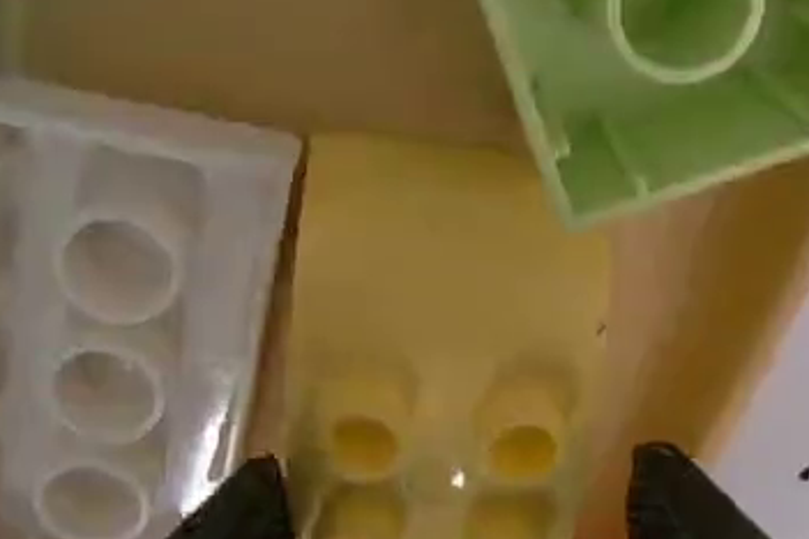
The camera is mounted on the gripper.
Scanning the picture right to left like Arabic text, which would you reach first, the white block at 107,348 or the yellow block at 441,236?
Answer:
The yellow block
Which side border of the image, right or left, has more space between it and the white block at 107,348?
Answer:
Right
